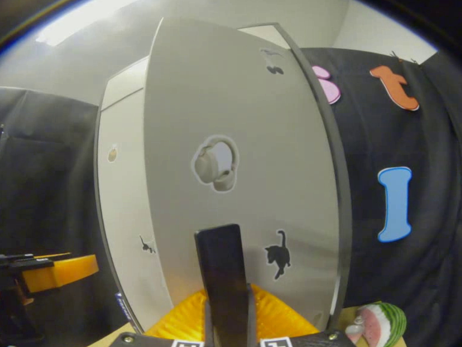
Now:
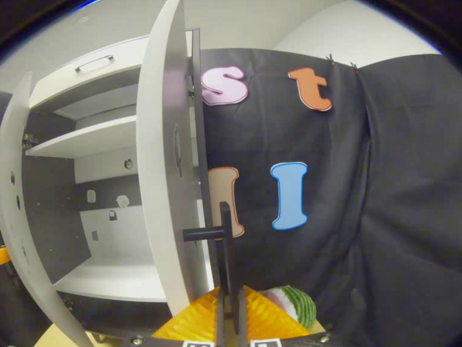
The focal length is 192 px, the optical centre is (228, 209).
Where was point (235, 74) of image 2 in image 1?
[321, 74]
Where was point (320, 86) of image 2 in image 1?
[402, 85]
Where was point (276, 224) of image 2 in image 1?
[381, 235]
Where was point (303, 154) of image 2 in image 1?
[406, 157]
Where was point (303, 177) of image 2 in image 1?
[409, 183]
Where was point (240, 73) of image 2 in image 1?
[325, 73]
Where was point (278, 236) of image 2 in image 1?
[382, 249]
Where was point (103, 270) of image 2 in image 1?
hidden
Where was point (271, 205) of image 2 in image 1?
[379, 215]
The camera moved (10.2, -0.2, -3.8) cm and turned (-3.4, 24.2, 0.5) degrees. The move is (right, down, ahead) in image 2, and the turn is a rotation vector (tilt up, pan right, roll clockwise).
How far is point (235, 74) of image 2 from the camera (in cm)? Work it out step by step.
In image 1: (321, 74)
Lens distortion: too large to triangulate
Depth ≈ 60.9 cm
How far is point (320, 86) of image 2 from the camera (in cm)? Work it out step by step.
In image 1: (402, 85)
Lens distortion: too large to triangulate
Depth ≈ 60.6 cm
